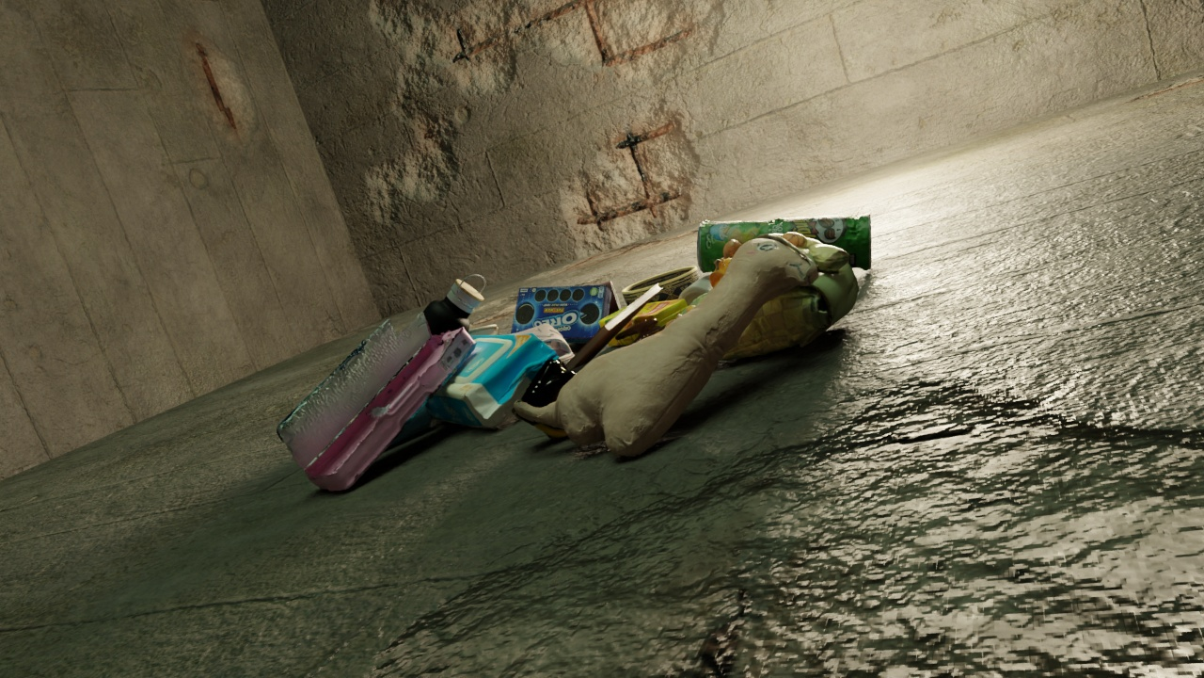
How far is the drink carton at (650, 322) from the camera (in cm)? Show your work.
Opposite edges: (604, 325), (686, 301)
Real size across the view ≈ 11.4 cm
Size in the image = √((686 - 604)² + (325 - 301)²) = 85 px
Focal length ≈ 860 px
Distance from the camera = focal length · real size / size in the image = 860 · 11.4 / 85 = 115.3 cm
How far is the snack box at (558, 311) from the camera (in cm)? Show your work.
Opposite edges: (514, 315), (618, 308)
Real size across the view ≈ 15.4 cm
Size in the image = √((618 - 514)² + (315 - 308)²) = 104 px
Distance from the camera = focal length · real size / size in the image = 860 · 15.4 / 104 = 127.3 cm
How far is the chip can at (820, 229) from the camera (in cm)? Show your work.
Opposite edges: (696, 245), (871, 241)
Real size across the view ≈ 22.9 cm
Size in the image = √((871 - 696)² + (245 - 241)²) = 175 px
Distance from the camera = focal length · real size / size in the image = 860 · 22.9 / 175 = 112.5 cm
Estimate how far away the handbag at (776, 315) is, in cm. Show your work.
Opposite edges: (684, 294), (858, 294)
Real size across the view ≈ 17.4 cm
Size in the image = 858 - 684 = 174 px
Distance from the camera = focal length · real size / size in the image = 860 · 17.4 / 174 = 86.0 cm
